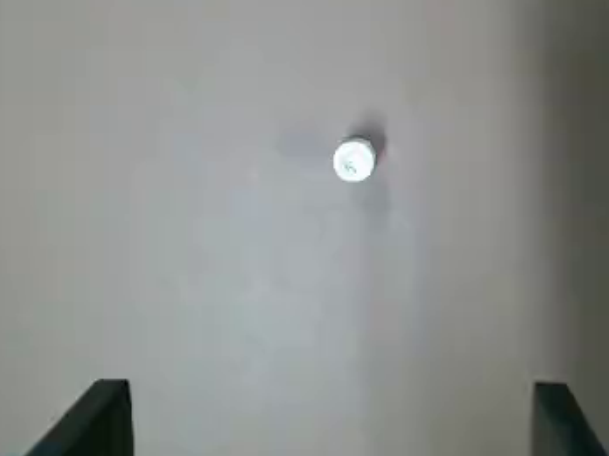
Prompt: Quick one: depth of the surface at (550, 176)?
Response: 58.1 centimetres.

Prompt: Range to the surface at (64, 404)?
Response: It's 71.0 centimetres away.

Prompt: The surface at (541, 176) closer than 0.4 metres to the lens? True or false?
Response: false

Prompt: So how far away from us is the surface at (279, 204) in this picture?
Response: That's 62.8 centimetres.

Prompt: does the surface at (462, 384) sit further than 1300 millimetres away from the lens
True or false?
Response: false

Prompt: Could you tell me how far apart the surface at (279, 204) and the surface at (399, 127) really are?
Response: It's about 12.9 centimetres.

